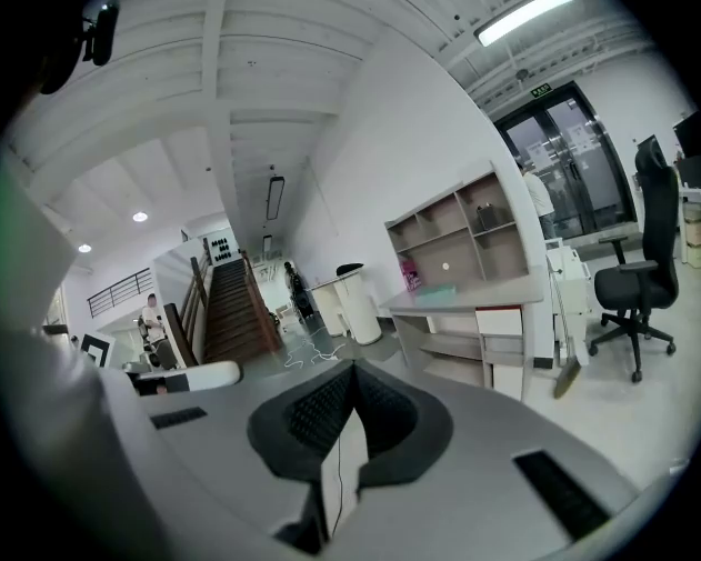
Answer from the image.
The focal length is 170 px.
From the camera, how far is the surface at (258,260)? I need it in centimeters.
450.1cm.
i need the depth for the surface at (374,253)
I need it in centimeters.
177.7cm.
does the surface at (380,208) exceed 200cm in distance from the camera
Nope.
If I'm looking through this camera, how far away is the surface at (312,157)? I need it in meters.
2.120m.
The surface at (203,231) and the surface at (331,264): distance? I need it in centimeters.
531.6cm.
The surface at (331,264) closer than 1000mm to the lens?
Nope.
